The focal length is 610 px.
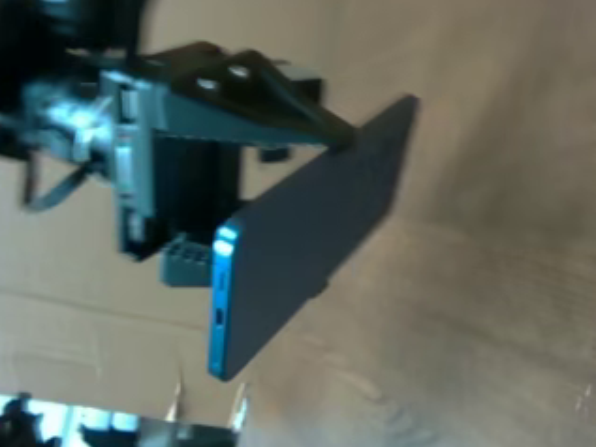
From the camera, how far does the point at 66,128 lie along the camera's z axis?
30.9cm

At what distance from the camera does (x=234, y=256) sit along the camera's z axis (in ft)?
0.669

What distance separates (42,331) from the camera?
0.833 m

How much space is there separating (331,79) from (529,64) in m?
0.514

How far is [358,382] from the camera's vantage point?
0.608m

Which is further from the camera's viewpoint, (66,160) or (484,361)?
(484,361)

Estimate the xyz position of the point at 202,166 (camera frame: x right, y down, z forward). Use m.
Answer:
(-0.048, -0.029, 0.314)

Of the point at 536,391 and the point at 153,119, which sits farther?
the point at 536,391

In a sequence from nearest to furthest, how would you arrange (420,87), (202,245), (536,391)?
(202,245) → (536,391) → (420,87)

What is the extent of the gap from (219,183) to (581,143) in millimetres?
233

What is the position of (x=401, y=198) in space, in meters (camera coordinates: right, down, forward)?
(0.106, -0.026, 0.613)

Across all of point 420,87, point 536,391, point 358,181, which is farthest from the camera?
point 420,87

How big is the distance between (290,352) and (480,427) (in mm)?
437

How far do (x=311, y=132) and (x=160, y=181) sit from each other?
0.258ft

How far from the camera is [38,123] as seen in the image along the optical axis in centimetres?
32.0

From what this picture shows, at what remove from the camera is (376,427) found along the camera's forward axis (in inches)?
21.58

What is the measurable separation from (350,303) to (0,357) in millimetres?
476

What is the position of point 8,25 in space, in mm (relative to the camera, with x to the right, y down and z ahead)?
(-144, -99, 314)

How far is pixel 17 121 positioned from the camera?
0.326 m

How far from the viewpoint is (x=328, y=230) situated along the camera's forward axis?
0.261 m

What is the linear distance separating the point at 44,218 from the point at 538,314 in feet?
2.142

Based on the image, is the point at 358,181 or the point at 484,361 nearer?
the point at 358,181

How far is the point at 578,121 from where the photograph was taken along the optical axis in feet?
1.276
